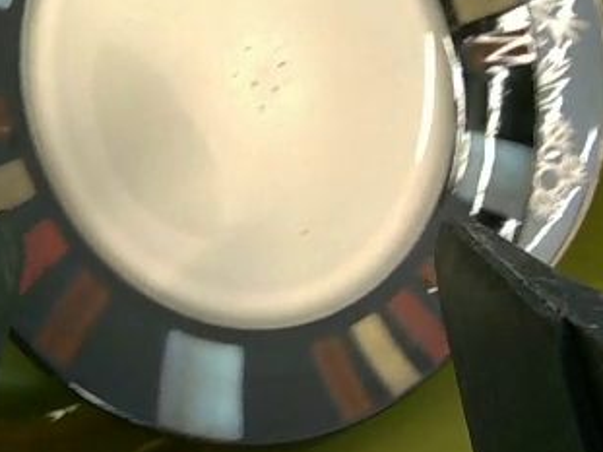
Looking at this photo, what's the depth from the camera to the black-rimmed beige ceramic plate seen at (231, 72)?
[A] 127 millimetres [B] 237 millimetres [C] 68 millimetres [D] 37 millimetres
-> [B]
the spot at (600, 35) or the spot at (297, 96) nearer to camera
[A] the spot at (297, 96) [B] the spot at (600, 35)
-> [A]
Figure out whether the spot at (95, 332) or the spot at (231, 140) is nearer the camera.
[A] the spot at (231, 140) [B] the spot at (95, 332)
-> [B]
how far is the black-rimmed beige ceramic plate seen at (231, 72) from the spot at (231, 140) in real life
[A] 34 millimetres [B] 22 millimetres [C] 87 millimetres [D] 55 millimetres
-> [B]
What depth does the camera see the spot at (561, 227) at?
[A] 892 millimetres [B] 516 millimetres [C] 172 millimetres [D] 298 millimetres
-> [D]
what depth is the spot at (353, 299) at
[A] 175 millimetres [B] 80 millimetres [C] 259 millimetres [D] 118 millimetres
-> [C]
